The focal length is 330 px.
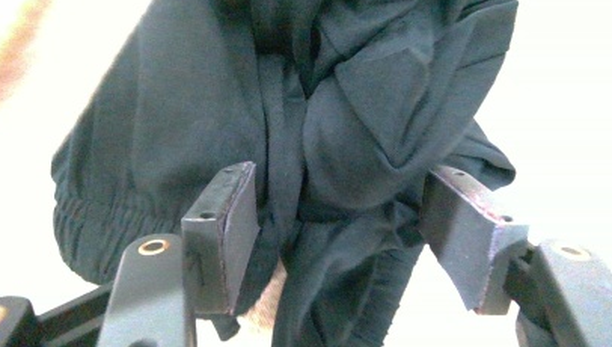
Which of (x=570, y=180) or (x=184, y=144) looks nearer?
(x=184, y=144)

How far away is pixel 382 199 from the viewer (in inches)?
3.55

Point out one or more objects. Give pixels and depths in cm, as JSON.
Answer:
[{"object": "dark garment", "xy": [288, 133], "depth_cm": 9.5}]

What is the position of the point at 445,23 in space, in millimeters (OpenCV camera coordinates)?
(35, -38, 81)

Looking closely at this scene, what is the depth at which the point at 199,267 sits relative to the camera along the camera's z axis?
0.07 meters

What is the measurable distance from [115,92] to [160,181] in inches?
1.24

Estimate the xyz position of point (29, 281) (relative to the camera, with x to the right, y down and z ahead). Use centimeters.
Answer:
(-12.2, 4.8, 14.4)

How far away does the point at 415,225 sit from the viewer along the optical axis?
0.10m

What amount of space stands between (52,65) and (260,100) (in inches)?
7.47

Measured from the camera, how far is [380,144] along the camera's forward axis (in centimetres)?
8.3

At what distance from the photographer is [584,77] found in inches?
7.62

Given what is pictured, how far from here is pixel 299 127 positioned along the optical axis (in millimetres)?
94

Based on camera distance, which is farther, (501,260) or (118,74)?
(118,74)

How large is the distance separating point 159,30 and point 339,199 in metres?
0.07

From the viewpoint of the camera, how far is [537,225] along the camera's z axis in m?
0.15

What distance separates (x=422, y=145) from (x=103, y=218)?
0.336 ft

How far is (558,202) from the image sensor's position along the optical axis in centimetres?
16.1
